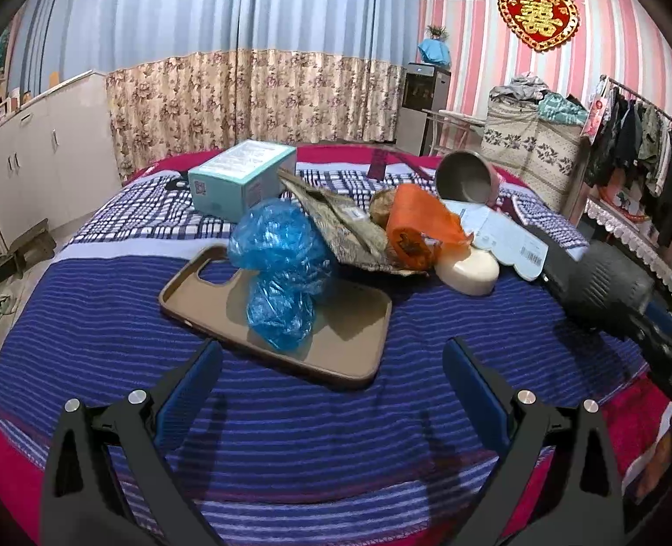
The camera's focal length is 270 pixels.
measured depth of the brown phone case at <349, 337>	16 cm
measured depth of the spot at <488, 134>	165 cm
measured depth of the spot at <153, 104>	137 cm
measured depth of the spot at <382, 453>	10 cm
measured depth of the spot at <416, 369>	14 cm
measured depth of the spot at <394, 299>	19 cm
